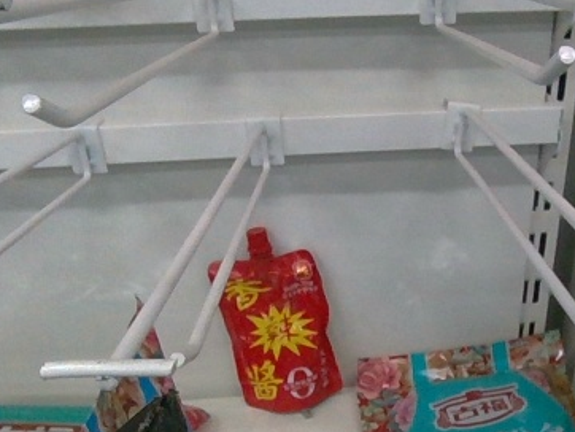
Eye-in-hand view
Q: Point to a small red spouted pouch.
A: <277, 332>
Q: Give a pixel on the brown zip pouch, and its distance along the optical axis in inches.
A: No brown zip pouch in view
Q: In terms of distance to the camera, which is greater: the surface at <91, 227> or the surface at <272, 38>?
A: The surface at <91, 227>
